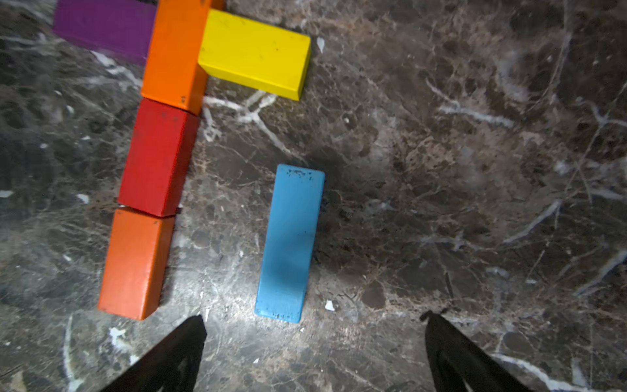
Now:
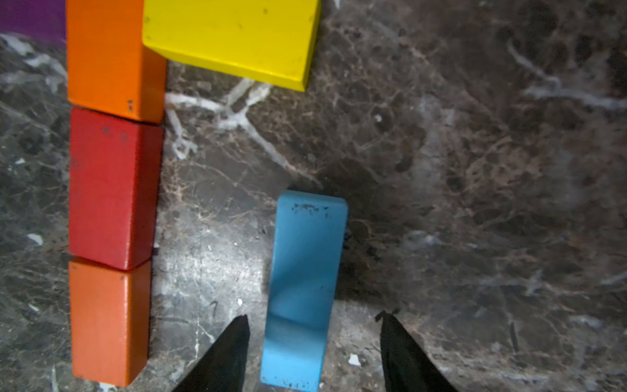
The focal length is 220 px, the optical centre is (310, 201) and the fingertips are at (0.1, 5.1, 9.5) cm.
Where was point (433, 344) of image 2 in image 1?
[389, 291]
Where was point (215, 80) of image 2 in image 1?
[239, 90]
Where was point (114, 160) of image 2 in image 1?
[165, 135]
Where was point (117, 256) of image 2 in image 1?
[154, 205]
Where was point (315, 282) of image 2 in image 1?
[300, 228]
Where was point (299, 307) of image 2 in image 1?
[287, 248]
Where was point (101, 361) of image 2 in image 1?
[124, 296]
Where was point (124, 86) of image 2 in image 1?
[180, 87]
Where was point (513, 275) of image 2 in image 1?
[443, 235]
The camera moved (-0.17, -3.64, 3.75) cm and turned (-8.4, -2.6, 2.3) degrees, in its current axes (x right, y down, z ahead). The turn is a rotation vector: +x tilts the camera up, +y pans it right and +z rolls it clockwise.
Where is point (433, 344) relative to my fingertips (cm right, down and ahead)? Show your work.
Match in image 1: (389, 291)
Lens distortion: small
Corrected for the turn = (389, 291) rotated by (8.4, 2.6, -2.3) degrees = (399, 253)
Shift in y = 253 - 344 = -91 px
Pixels from centre = 253 - 201 = 52 px
Depth = (focal length * move down - pixels from centre * move ahead) / shift = (220 * (-3.64) - 52 * 3.75) / (-91) = (-800.8 - 195) / (-91) = -995.8 / (-91) = 10.9 cm
Right of the camera ≈ 6.1 cm
Down from the camera ≈ 6.6 cm
Offset = (right, down, depth) - fingertips = (6.1, 6.6, 10.9) - (0.1, 5.1, 9.5) = (6.0, 1.5, 1.4) cm
Would the fingertips close on that exact spot? no
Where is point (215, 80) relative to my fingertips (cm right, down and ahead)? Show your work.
Match in image 1: (239, 90)
Lens distortion: small, but non-square pixels can throw off triangulation
Depth ≈ 9.5 cm
Right of the camera ≈ -4.1 cm
Down from the camera ≈ -4.8 cm
Offset = (right, down, depth) - fingertips = (-4.1, -4.8, 9.5) - (0.1, 5.1, 9.5) = (-4.2, -9.9, 0.0) cm
Would the fingertips close on that exact spot? no
